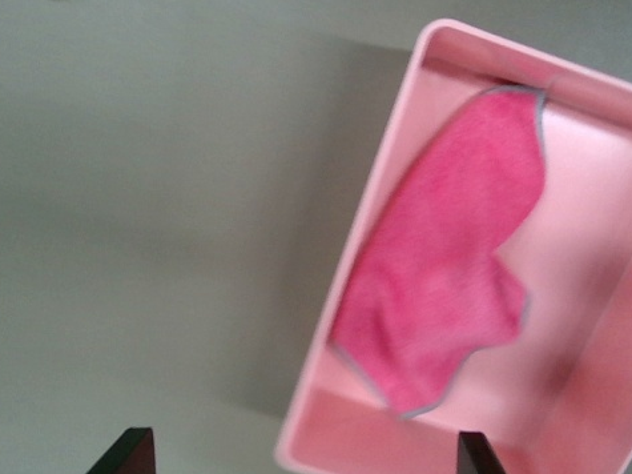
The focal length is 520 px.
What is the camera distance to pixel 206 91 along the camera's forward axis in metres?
0.41

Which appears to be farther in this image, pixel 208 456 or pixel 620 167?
pixel 208 456

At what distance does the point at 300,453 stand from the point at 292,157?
0.773 feet

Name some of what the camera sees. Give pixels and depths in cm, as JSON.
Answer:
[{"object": "magenta cloth", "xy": [449, 268], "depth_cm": 42.4}]

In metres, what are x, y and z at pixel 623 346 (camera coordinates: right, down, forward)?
(0.235, 0.084, 0.377)

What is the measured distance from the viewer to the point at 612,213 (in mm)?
403

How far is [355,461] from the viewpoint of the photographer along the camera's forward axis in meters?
0.41

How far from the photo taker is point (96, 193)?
445 millimetres

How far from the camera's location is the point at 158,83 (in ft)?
1.36

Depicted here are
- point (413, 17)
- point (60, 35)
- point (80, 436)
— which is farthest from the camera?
point (80, 436)

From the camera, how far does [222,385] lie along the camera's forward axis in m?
0.48

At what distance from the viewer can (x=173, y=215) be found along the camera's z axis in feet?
1.46

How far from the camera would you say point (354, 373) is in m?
0.47

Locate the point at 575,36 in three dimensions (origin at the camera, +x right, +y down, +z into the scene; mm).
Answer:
(193, -149, 375)

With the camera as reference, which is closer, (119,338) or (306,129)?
(306,129)

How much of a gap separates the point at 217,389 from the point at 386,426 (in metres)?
0.16

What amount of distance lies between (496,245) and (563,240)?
0.183ft

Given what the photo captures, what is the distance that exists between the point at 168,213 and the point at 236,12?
0.17 m
